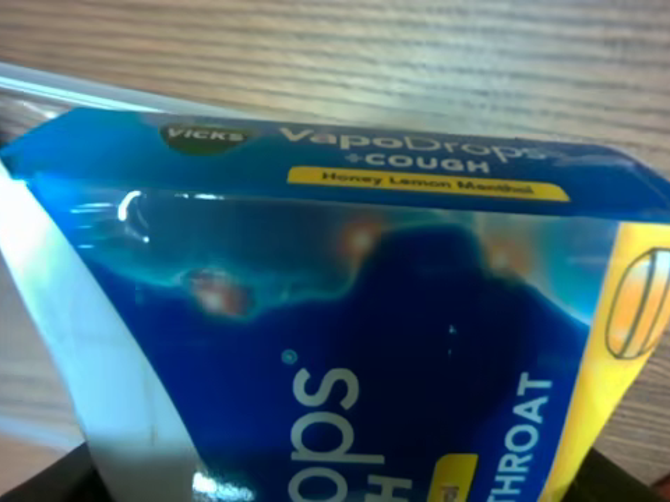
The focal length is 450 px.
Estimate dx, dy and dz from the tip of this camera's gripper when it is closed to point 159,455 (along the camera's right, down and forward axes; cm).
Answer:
(-2.3, -0.6, -3.3)

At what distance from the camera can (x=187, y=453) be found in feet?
0.20

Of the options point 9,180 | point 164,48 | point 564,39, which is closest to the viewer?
point 9,180

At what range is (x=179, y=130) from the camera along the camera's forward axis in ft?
0.20

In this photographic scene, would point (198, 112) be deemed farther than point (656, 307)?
Yes

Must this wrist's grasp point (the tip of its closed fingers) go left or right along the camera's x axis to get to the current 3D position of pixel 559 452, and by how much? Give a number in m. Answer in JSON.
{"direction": "right", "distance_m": 0.031}

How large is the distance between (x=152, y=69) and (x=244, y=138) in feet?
0.70

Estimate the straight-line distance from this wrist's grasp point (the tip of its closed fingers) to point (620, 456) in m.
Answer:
0.24

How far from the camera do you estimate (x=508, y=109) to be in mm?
223

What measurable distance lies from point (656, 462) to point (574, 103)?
0.20 m

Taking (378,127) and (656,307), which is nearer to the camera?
(656,307)

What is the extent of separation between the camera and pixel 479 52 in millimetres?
220

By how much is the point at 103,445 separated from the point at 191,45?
22.4cm

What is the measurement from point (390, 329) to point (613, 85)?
0.23m

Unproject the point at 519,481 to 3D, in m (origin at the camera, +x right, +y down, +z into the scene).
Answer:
(0.025, 0.032, 0.062)

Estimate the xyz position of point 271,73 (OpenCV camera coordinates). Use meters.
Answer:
(-0.033, -0.092, 0.233)

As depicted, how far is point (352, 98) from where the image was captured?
23.1 centimetres

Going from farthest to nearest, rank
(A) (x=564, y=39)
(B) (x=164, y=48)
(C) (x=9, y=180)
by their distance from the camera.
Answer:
(B) (x=164, y=48), (A) (x=564, y=39), (C) (x=9, y=180)

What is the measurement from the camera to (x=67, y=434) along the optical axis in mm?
291

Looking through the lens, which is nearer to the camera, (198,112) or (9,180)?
(9,180)

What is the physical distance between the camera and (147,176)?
0.05m

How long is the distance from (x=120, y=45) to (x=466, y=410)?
0.26 metres

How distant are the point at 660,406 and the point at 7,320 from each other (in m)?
0.38

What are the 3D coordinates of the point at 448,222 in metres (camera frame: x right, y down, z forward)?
(0.012, -0.003, 0.048)

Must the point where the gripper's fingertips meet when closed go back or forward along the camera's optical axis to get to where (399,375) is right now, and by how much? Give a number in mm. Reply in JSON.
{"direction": "back", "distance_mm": 40}

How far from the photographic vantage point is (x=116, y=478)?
6.3cm

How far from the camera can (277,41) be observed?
9.06 inches
